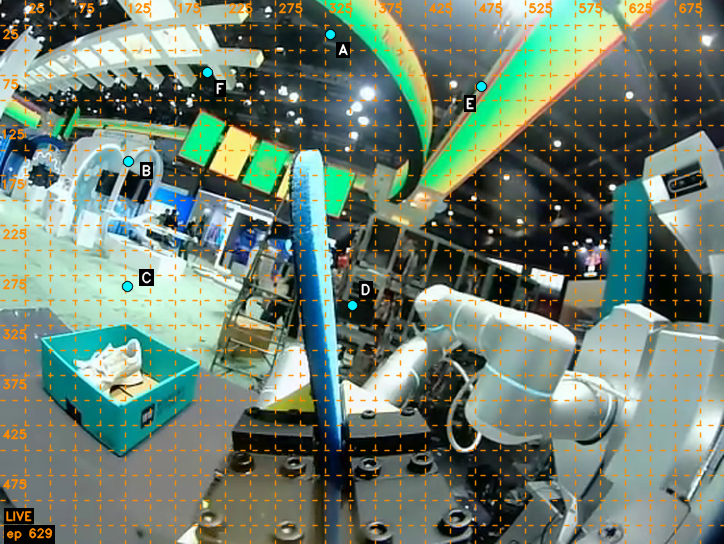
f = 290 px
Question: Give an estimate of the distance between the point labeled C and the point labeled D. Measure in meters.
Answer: 3.81

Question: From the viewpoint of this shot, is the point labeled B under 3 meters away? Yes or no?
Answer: No.

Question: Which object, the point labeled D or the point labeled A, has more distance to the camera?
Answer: point labeled A

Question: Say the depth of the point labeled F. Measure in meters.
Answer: 4.72

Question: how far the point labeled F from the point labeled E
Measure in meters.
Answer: 5.77

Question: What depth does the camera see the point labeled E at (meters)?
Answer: 3.67

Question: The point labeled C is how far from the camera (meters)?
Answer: 3.47

